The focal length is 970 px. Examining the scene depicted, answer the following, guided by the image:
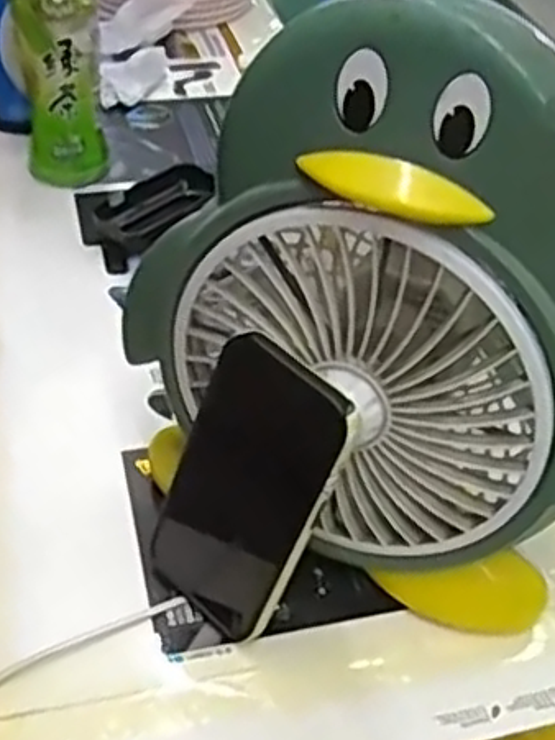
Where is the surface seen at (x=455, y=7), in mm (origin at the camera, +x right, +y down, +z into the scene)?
(67, -136, 361)

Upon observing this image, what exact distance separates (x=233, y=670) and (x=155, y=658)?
0.040 metres

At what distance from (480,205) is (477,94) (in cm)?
4.4

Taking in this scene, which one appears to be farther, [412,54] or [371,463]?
[371,463]

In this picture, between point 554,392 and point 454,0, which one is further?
point 554,392

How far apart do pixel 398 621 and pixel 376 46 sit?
0.288m

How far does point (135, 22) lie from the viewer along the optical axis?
964 millimetres

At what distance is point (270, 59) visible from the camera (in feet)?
1.324

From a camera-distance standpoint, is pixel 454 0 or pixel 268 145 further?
pixel 268 145

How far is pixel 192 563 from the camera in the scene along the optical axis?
55.1 centimetres

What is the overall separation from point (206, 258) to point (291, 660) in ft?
0.669

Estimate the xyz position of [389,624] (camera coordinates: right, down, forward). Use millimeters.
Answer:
(58, 132, 501)

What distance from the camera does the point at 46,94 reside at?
74.2 cm

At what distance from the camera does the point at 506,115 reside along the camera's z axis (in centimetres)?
36.4

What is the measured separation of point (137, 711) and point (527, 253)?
0.918ft

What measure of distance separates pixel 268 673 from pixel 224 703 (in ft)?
0.085

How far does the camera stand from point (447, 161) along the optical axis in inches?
15.03

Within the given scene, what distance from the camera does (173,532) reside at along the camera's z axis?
23.04 inches

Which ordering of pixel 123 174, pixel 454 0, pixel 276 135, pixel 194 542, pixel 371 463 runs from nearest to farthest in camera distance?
pixel 454 0, pixel 276 135, pixel 371 463, pixel 194 542, pixel 123 174

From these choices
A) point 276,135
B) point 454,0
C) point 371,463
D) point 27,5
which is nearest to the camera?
point 454,0

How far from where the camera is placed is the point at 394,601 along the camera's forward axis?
1.686 ft

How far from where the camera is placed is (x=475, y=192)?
383 millimetres

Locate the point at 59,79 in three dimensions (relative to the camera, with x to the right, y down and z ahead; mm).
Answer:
(-165, -220, 733)
